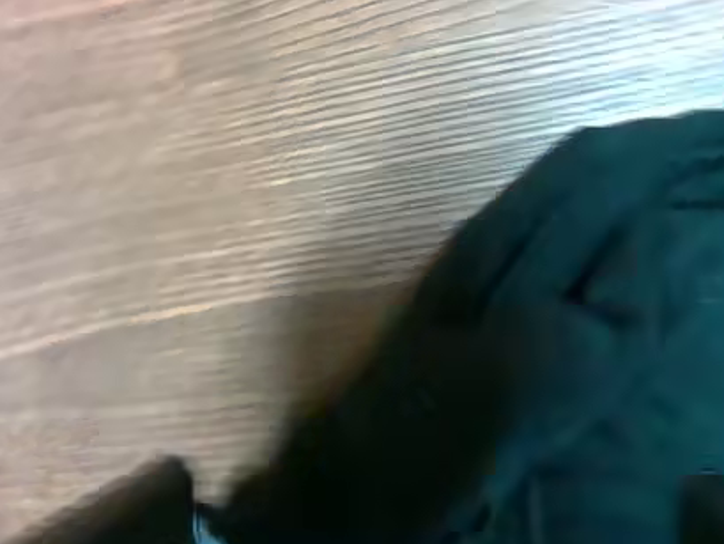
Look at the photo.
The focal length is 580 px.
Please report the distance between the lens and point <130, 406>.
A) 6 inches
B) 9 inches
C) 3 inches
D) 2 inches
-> B
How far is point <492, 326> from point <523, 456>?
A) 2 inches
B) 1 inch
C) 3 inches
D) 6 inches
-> A
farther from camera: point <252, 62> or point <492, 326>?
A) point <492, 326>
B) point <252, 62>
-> B
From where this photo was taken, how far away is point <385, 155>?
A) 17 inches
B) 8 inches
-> B
